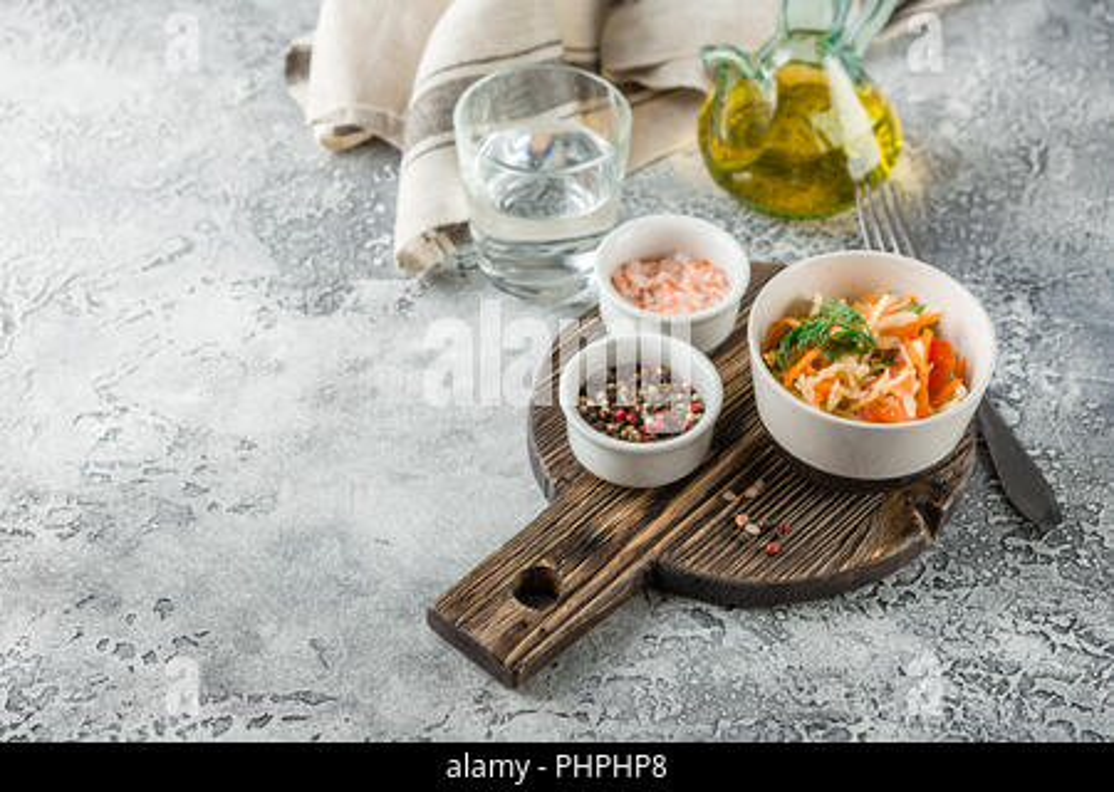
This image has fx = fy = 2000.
Q1. Taking 90 inches as the threshold, is the small white bowl of pink salt at (672, 280) beyond it from the camera? Answer yes or no.
A1. no

Q2. Please give distance of the small white bowl of peppercorn at (639, 409) from the white ceramic bowl at (860, 434). Use inches. Reply in plain English.
A2. 3.9 inches or so.

Q3. I'm checking: the small white bowl of peppercorn at (639, 409) further than 20 inches from the camera? Answer yes or no.
A3. yes

Q4. Range to the spot at pixel (419, 352)? Use inches. Reply in plain English.
A4. Approximately 37.4 inches.

